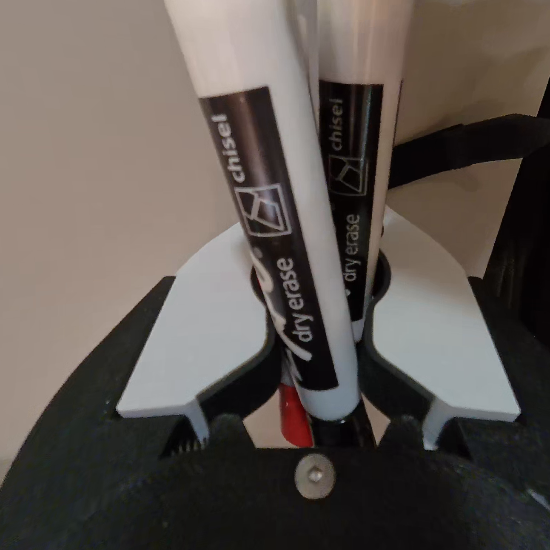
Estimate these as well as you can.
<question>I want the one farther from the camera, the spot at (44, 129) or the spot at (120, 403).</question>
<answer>the spot at (44, 129)</answer>
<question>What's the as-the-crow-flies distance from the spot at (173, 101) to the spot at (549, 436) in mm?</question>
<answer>approx. 188 mm</answer>
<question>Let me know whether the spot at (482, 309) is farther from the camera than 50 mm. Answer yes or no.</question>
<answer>yes</answer>
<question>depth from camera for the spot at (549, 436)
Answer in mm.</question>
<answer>approx. 56 mm</answer>
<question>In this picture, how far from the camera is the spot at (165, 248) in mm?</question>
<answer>approx. 201 mm</answer>
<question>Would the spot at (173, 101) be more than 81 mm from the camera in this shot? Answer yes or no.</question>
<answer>yes</answer>
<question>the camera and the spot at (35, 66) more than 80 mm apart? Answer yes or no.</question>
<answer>yes</answer>
